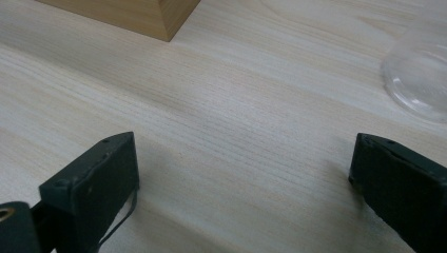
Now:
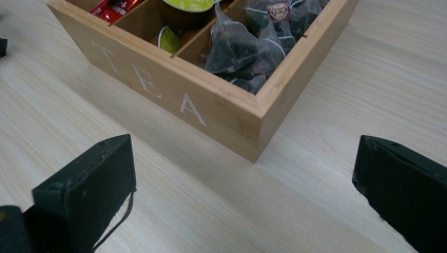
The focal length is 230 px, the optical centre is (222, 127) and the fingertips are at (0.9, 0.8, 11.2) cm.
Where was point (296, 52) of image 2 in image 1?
out of view
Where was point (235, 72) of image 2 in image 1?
out of view
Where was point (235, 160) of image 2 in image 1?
[140, 42]
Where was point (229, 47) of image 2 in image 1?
out of view
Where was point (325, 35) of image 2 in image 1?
out of view
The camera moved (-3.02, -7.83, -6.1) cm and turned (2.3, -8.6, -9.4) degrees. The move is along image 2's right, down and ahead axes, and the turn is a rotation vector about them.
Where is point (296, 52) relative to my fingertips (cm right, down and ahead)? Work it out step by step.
In image 1: out of view, so can't triangulate
Depth ~ 16.0 cm
Right of the camera = (x - centre x) * depth / focal length = (296 - 222) * 16.0 / 230 = 5.1 cm
Down from the camera = (y - centre y) * depth / focal length = (52 - 127) * 16.0 / 230 = -5.2 cm
Offset = (right, down, depth) - fingertips = (5.1, -5.2, 16.0) - (0.9, 0.8, 11.2) = (4.2, -6.0, 4.8) cm
If I closed now, would that point be between the fingertips? no
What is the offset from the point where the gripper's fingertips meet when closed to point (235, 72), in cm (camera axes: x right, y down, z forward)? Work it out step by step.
In image 1: out of view, so can't triangulate
Depth ~ 18.3 cm
Right of the camera = (x - centre x) * depth / focal length = (235 - 222) * 18.3 / 230 = 1.0 cm
Down from the camera = (y - centre y) * depth / focal length = (72 - 127) * 18.3 / 230 = -4.4 cm
Offset = (right, down, depth) - fingertips = (1.0, -4.4, 18.3) - (0.9, 0.8, 11.2) = (0.1, -5.2, 7.1) cm
If I closed now, would that point be between the fingertips? no
